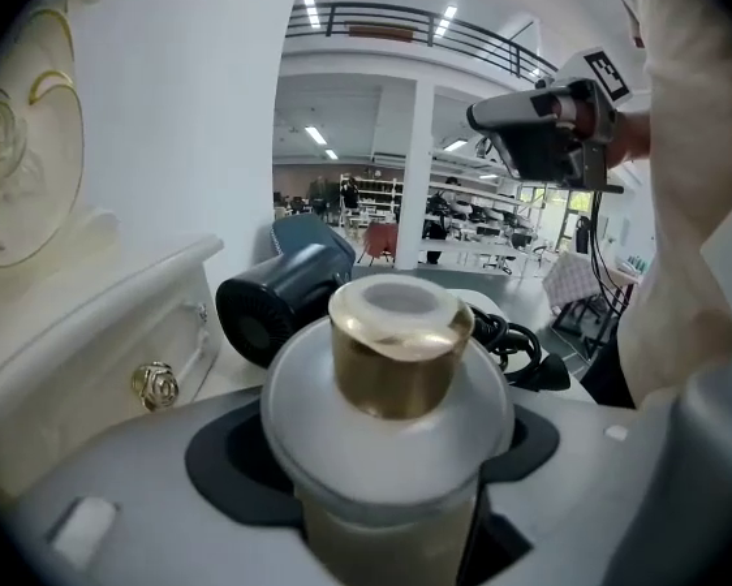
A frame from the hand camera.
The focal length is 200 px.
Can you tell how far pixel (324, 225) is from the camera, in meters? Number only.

0.719

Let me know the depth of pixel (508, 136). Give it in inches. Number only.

5.4

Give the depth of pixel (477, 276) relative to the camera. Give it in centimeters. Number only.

264.1

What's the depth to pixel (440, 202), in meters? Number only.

2.331

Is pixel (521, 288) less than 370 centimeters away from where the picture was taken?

yes

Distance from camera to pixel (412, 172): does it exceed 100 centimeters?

yes

